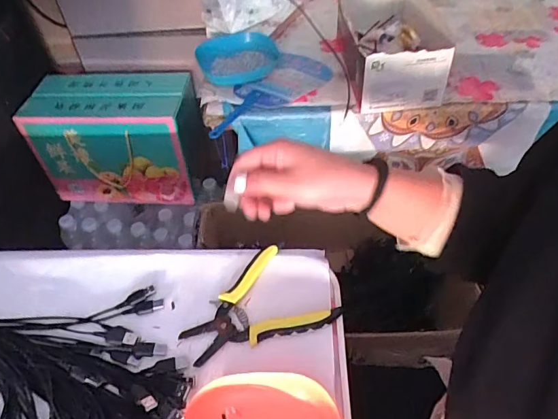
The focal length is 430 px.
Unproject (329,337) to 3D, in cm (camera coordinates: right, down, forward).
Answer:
(5.2, 13.3, 45.1)

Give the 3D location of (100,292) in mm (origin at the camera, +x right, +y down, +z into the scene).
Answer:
(-209, 96, 490)

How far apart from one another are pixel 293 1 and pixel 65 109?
0.477 meters

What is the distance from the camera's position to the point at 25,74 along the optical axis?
0.838m

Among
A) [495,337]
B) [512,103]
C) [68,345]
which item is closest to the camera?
[495,337]

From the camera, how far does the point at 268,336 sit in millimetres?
445

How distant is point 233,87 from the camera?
0.693m

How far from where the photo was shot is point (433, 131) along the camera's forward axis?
685mm

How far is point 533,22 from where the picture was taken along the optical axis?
2.654 feet

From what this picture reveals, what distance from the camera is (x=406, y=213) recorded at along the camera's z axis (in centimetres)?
40.8

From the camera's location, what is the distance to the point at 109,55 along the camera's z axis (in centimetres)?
84.1

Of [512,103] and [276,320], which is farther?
[512,103]

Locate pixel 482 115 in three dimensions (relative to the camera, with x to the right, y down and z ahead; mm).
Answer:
(302, -139, 662)

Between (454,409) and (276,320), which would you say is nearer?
(454,409)

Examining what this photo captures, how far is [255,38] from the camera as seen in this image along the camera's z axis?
0.762m

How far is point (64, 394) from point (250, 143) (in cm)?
45.5

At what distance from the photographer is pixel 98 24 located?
95.1 centimetres

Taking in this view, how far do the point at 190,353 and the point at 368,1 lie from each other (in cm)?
62.9

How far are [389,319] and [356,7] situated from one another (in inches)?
21.77

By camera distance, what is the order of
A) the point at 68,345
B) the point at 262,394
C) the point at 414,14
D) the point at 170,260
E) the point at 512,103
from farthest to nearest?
the point at 414,14 > the point at 512,103 > the point at 170,260 > the point at 68,345 > the point at 262,394

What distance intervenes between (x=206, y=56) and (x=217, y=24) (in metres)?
0.085

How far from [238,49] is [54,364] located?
0.573m

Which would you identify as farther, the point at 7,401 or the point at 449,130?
the point at 449,130
